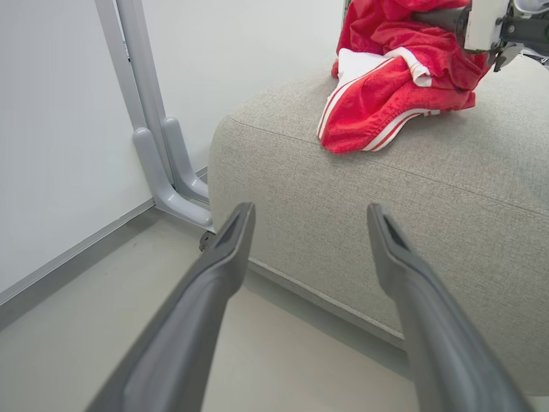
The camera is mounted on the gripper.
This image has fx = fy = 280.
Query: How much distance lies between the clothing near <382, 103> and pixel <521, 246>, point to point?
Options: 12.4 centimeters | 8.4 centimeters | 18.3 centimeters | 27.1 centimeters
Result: 18.3 centimeters
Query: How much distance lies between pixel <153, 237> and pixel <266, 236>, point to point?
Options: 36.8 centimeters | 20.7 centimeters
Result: 36.8 centimeters
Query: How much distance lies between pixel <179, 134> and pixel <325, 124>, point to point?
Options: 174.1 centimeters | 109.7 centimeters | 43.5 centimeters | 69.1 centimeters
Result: 43.5 centimeters
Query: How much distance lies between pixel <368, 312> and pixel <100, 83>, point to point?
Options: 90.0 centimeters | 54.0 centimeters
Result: 54.0 centimeters
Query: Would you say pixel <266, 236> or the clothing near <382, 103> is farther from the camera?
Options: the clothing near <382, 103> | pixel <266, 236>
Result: pixel <266, 236>
